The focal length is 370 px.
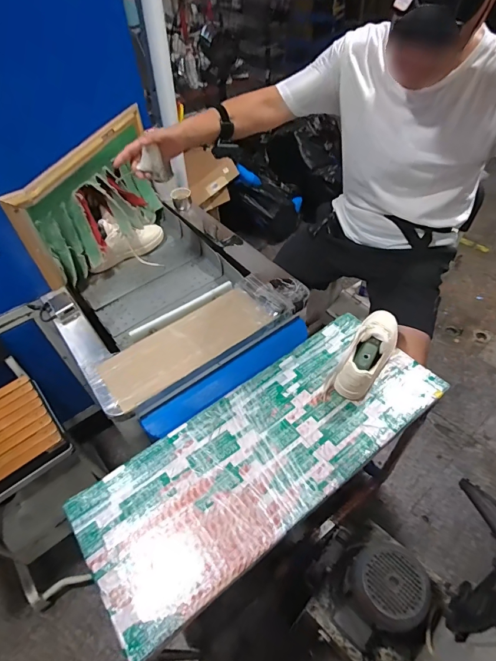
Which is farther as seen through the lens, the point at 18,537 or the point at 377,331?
the point at 18,537

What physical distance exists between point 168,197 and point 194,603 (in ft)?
3.96

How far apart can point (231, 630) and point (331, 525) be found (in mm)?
444

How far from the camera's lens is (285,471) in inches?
30.38

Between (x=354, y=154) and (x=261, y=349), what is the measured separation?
0.58m

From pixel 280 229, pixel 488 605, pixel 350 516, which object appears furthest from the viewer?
pixel 280 229

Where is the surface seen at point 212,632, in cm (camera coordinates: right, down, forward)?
(-10.8, 92.8, 111.5)

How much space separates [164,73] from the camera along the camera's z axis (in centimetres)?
126.7

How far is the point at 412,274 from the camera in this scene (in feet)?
3.70

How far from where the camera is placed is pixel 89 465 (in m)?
1.27

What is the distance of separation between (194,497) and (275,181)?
2.20 m

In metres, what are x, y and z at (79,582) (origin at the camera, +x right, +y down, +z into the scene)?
(-0.563, 0.843, 1.214)

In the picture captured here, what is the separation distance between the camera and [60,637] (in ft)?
3.75

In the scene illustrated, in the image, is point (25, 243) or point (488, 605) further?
point (25, 243)

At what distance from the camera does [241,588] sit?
3.852 feet

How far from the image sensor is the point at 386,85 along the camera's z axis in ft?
3.00

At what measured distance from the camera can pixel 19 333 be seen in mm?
1084

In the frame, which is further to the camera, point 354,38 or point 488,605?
point 354,38

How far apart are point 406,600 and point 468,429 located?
97.2 centimetres

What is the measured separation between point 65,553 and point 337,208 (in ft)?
4.82

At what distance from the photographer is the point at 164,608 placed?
61.9 cm

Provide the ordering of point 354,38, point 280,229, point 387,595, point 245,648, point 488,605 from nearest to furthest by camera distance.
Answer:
point 488,605 → point 387,595 → point 354,38 → point 245,648 → point 280,229

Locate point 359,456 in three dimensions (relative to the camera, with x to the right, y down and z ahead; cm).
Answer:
(23.7, 26.9, 78.9)
